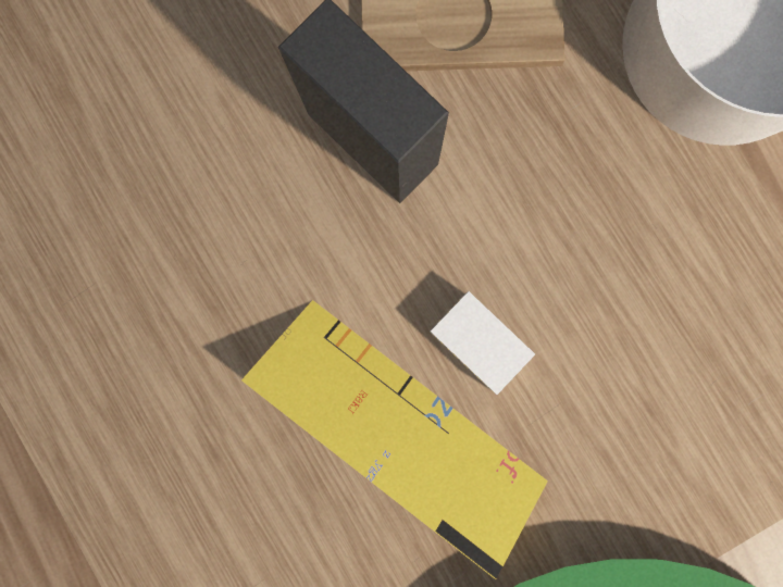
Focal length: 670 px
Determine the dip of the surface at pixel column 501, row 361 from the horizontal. 0 degrees.
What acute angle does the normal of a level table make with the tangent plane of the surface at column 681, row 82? 1 degree.
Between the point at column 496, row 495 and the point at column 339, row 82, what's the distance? 21.2 centimeters.
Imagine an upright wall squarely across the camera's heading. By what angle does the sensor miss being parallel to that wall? 87 degrees.
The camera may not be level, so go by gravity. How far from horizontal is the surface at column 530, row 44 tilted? 0 degrees.
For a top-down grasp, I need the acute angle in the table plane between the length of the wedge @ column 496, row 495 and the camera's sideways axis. 37 degrees.
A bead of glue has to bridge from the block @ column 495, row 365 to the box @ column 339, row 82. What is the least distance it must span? 5.9 centimeters.
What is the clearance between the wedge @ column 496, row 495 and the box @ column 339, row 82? 6.9 centimeters.
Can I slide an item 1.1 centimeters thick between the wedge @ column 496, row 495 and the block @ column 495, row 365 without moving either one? Yes.
